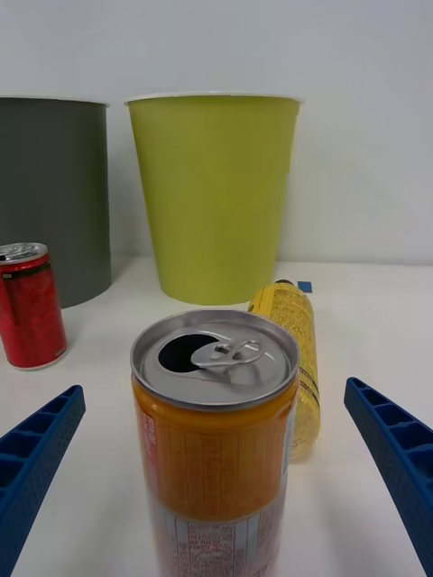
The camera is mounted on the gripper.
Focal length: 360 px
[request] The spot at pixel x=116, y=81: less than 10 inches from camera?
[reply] no
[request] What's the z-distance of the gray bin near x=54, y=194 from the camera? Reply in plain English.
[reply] Maybe 14.6 inches.
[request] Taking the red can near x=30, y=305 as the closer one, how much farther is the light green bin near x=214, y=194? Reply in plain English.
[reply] Depth difference is 3.0 inches.
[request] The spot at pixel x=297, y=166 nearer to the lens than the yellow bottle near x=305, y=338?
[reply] no
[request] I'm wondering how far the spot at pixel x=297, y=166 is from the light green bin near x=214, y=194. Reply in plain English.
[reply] About 8.1 inches, straight-line.
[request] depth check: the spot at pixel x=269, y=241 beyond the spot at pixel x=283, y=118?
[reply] yes
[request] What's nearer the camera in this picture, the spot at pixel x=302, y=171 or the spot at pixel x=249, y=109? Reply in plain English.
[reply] The spot at pixel x=249, y=109, by the look of it.
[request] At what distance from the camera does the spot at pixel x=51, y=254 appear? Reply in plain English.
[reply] Around 15.4 inches.
